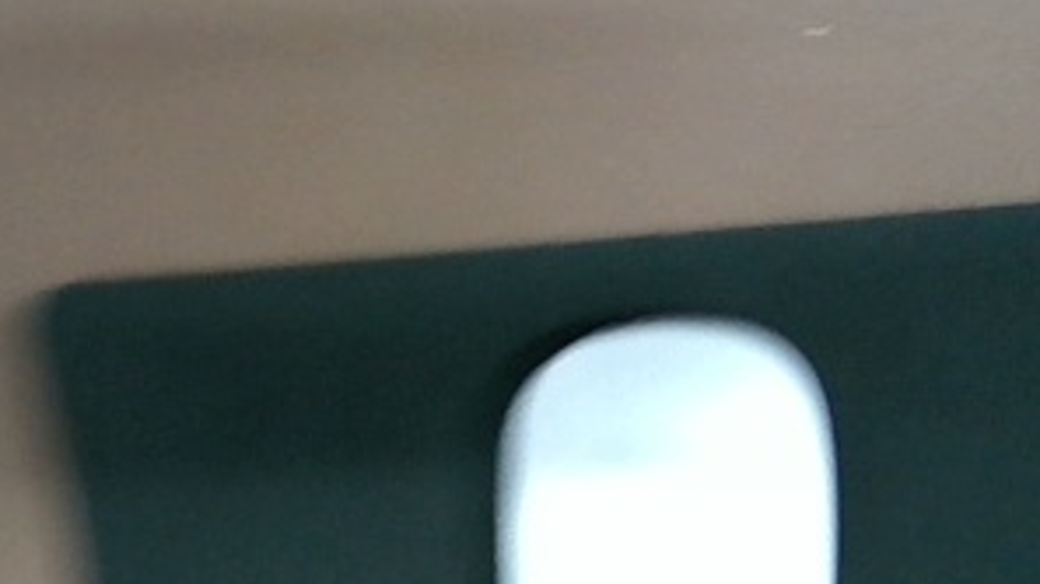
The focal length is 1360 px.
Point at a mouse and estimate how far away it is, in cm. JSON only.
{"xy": [667, 550], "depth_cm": 26.9}
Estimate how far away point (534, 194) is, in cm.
25.1
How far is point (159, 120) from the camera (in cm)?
24.7
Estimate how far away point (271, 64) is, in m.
0.243
